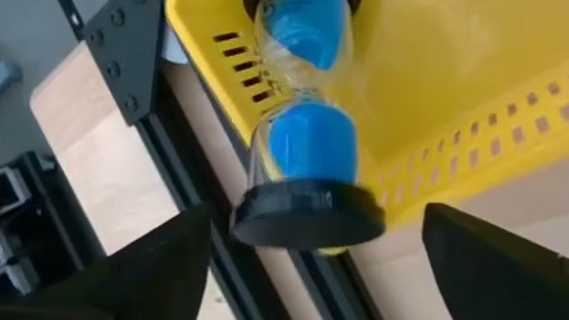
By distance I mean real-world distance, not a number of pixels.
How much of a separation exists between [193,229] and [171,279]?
0.045 feet

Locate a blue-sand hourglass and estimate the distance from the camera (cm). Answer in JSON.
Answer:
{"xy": [306, 100], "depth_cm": 13.8}

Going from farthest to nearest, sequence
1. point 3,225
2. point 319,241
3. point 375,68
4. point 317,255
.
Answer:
point 3,225 > point 317,255 > point 375,68 > point 319,241

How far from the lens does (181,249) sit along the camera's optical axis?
3.25 inches

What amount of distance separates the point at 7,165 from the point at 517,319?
6.211 ft

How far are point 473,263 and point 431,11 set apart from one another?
4.33 inches

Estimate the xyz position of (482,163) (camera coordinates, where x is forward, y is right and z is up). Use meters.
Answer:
(0.126, 0.059, -0.001)

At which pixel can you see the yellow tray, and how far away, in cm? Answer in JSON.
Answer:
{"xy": [495, 24], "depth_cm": 15.2}

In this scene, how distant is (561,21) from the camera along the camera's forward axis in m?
0.142

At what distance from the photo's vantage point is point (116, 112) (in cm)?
26.3

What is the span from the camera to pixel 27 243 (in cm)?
156.4

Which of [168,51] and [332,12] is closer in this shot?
[332,12]

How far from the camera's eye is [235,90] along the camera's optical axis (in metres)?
0.155

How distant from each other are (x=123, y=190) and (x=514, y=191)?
22.8 centimetres

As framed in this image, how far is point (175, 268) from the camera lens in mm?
79

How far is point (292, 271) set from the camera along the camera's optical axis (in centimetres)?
22.5

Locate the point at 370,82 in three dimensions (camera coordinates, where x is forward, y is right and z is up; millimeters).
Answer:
(179, 37, 33)

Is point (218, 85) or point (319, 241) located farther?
point (218, 85)

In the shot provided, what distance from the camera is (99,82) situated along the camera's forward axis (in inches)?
10.35
